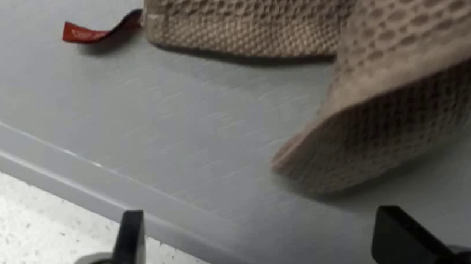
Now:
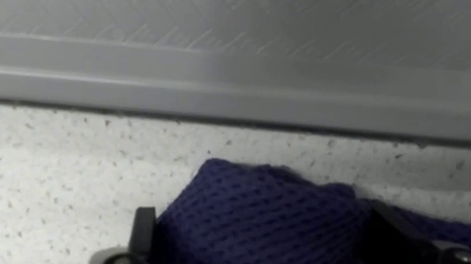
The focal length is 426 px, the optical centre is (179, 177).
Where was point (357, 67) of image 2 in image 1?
out of view
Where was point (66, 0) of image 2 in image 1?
[163, 167]
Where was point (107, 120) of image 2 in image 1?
[161, 242]
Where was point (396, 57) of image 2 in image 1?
out of view
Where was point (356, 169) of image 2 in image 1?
out of view
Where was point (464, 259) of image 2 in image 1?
on the gripper
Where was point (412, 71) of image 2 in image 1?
out of view
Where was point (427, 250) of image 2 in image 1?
on the gripper
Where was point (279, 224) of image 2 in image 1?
out of view
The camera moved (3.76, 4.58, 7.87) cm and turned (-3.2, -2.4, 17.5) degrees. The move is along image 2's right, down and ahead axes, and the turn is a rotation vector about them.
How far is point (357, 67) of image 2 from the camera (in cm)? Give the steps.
In image 1: out of view, so can't triangulate
Estimated depth ~ 14.5 cm
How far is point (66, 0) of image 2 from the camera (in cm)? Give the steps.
In image 1: (163, 167)
Lens distortion: small
Without the rotation = (163, 167) rotated by (3.2, 2.4, -17.5) degrees = (175, 146)
Shift in y = 146 - 0 = 146 px
Pixels from centre = 146 - 177 = -31 px
Depth = (focal length * move down - pixels from centre * move ahead) / shift = (426 * 4.58 - (-31) * 7.87) / 146 = (1951.08 - (-243.97)) / 146 = 2195.05 / 146 = 15.0 cm
